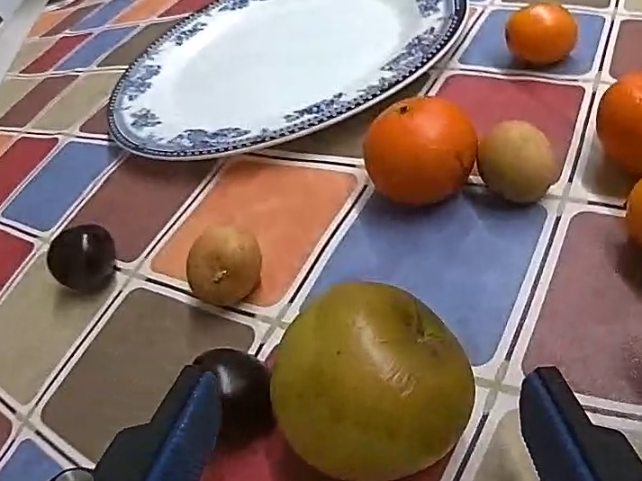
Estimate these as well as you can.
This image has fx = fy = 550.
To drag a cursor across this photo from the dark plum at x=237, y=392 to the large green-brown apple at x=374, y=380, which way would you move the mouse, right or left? Right.
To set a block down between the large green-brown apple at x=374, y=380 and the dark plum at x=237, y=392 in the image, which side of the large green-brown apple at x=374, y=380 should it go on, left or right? Left.
